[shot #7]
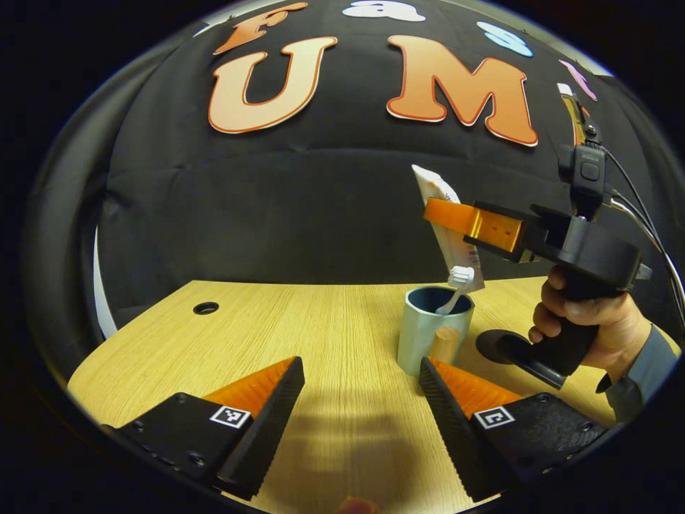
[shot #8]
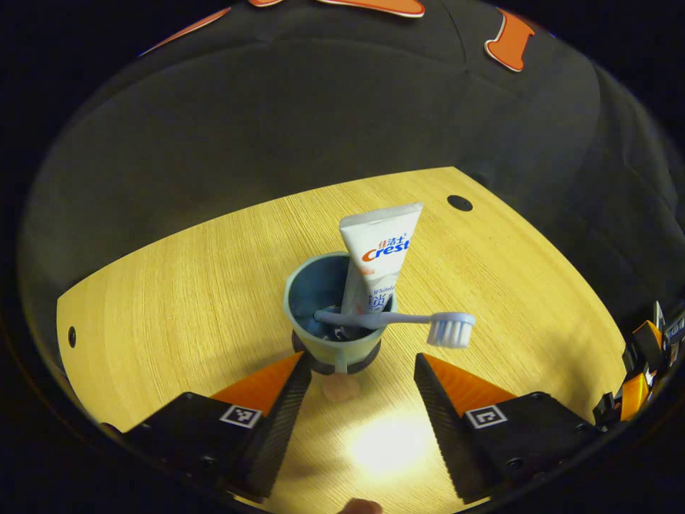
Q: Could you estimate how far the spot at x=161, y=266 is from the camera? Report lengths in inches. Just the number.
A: 10.3
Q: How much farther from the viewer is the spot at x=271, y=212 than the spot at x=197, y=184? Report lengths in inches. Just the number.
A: 3.0
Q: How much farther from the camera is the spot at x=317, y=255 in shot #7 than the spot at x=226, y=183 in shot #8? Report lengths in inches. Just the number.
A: 8.6
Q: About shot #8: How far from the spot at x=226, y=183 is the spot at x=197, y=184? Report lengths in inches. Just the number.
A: 1.7
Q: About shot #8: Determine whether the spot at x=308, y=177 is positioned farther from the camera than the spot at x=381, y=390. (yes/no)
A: Yes.
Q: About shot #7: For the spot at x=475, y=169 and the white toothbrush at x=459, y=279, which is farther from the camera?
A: spot at x=475, y=169
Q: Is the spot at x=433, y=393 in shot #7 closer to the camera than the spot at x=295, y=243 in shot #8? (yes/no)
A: Yes.
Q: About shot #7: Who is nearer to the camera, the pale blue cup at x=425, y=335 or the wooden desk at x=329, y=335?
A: pale blue cup
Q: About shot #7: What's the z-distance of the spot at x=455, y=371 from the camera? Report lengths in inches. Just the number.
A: 4.3
